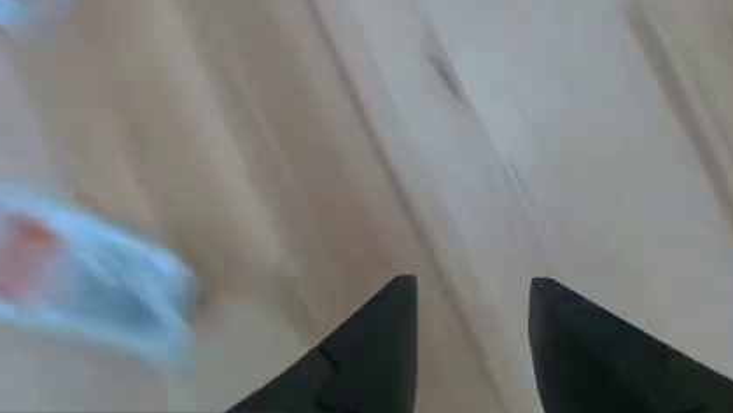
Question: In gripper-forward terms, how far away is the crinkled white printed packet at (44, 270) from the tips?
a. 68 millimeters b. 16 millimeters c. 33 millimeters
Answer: c

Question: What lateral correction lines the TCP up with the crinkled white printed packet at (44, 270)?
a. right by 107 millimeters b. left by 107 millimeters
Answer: b

